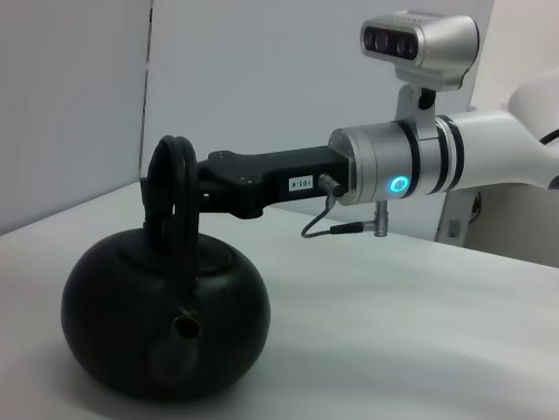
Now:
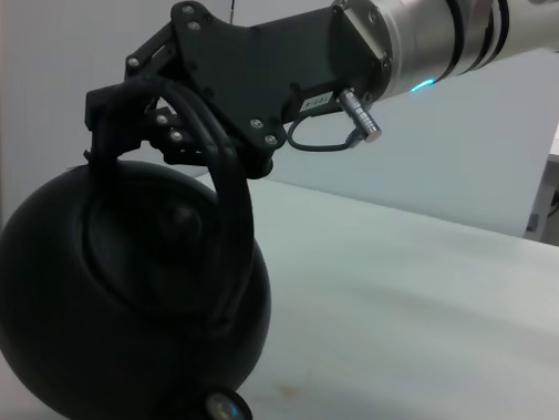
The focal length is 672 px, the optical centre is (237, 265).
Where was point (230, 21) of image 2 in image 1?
[149, 35]
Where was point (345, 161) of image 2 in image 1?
hidden
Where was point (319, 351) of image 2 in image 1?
hidden
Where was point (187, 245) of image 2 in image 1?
moved
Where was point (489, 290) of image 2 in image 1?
[398, 292]
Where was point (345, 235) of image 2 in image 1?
[265, 242]
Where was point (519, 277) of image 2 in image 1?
[427, 278]
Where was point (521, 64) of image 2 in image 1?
hidden
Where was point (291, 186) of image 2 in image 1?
hidden
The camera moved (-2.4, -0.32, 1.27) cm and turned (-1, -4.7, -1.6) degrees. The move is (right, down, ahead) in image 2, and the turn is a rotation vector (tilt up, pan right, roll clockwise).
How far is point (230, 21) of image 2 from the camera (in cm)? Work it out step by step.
Same point in image 1: (149, 35)
Lens distortion: small
Corrected for the turn = (149, 35) rotated by (1, 4.7, 1.6) degrees = (211, 22)
Shift in x = 211 - 230 = -19 px
Pixels from centre = 211 - 237 = -26 px
Depth = (focal length * move right - pixels from centre * move ahead) / shift = (672 * (-2.4) - (-26) * 1.27) / (-19) = (-1612.8 - (-33.02)) / (-19) = -1579.78 / (-19) = 83.1 cm
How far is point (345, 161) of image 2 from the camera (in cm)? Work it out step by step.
Same point in image 1: hidden, so can't triangulate
Depth ~ 84.4 cm
